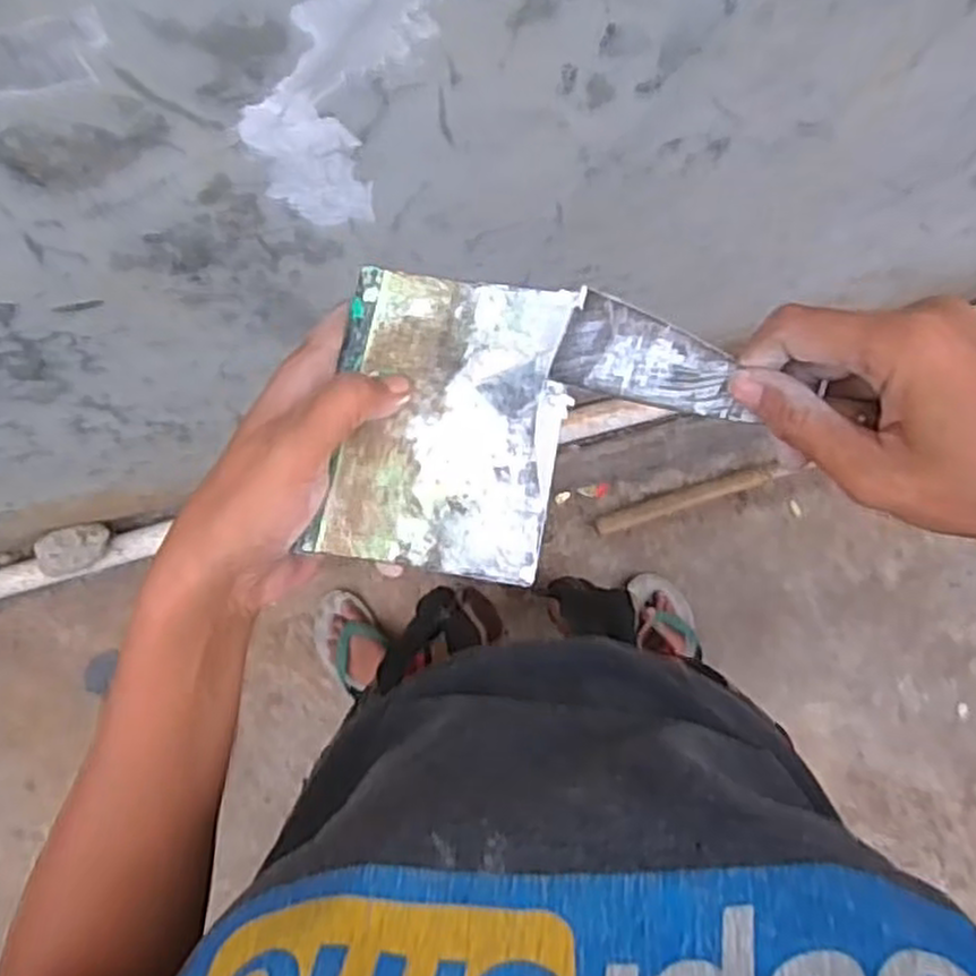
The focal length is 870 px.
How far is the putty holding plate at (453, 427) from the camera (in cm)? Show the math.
Endpoints: (472, 282), (412, 567)
Physical span ≈ 11.0 cm
Apparent span = √((472 - 412)² + (567 - 282)²) = 291 px
Depth = focal length × physical span / apparent span = 870 × 11.0 / 291 = 32.9 cm
